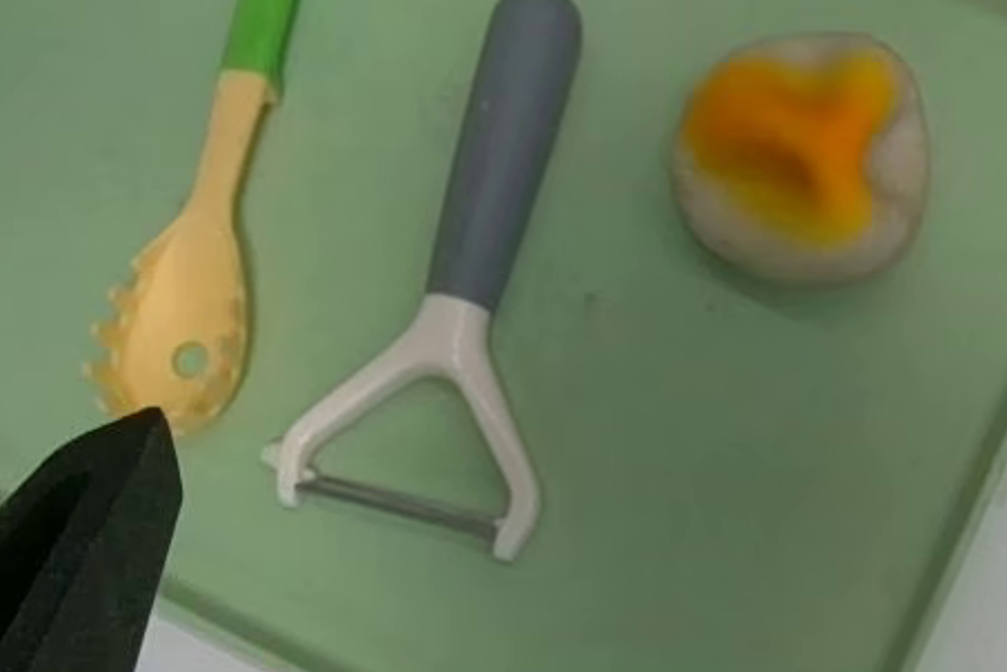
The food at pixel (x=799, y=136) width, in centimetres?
5.8 cm

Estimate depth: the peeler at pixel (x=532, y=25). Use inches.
14.1 in

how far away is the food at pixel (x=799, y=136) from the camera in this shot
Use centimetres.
31.6 cm

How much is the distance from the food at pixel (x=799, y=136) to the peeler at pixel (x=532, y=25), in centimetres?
8.3 cm

